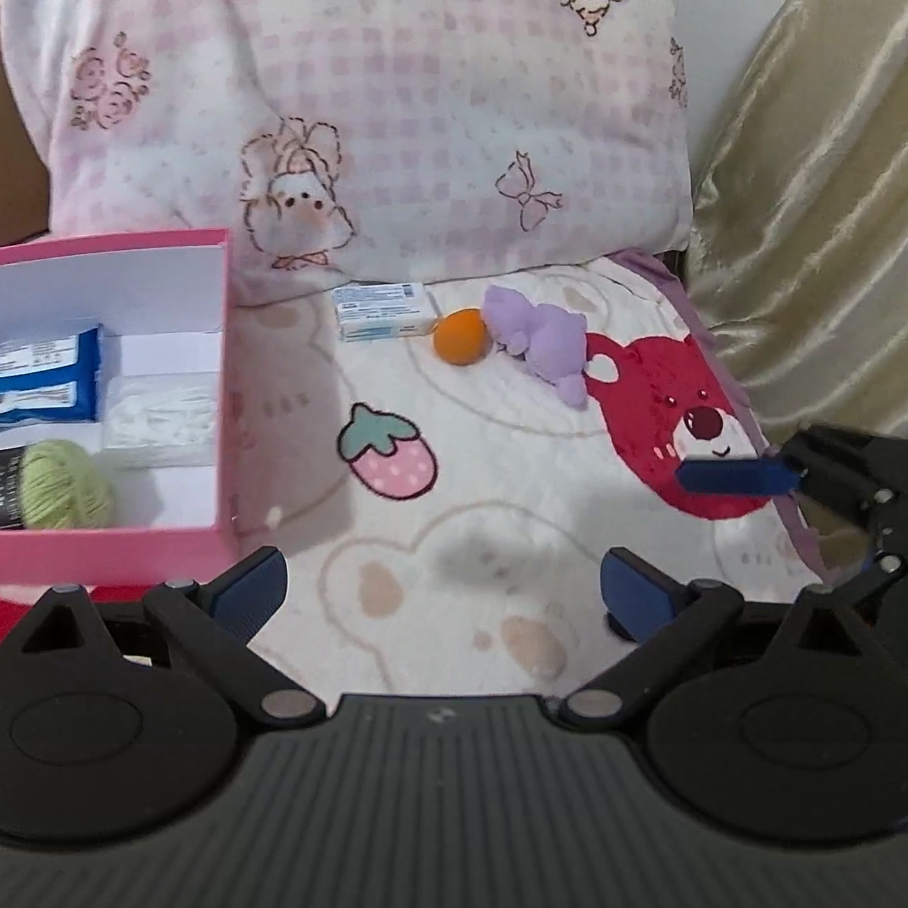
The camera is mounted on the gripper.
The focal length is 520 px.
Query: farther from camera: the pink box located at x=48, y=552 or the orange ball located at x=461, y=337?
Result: The orange ball is further away.
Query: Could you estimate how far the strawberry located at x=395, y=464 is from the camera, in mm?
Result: 370 millimeters.
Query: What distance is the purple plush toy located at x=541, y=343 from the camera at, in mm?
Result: Somewhere near 418 millimeters.
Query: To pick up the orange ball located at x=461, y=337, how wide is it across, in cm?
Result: My estimate is 4.7 centimeters.
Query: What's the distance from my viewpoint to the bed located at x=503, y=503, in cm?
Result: Roughly 37.2 centimeters from the viewpoint.
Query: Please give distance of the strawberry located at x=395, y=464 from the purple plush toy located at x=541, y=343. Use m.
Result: It comes to 0.156 meters.
